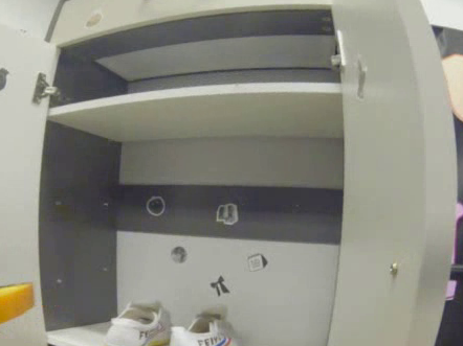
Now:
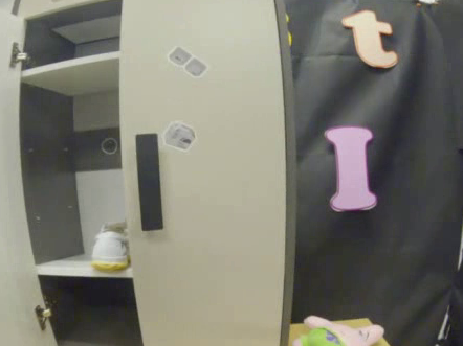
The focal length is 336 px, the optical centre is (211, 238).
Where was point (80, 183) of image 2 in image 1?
[120, 244]
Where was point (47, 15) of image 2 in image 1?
[82, 42]
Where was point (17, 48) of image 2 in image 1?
[44, 80]
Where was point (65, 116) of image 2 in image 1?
[109, 165]
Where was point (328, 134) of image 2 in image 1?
hidden
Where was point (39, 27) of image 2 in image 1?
[76, 57]
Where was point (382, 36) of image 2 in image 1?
out of view
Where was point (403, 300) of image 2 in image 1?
out of view
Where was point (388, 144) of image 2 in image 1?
out of view
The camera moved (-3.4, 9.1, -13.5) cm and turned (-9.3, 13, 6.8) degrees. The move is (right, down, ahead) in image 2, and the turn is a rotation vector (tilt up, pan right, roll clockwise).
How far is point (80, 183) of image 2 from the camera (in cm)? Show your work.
Match in image 1: (120, 244)
Lens distortion: too large to triangulate
Depth by eye ≈ 83.0 cm
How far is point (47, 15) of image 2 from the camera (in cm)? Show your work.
Match in image 1: (82, 42)
Lens distortion: too large to triangulate
Depth by eye ≈ 46.9 cm
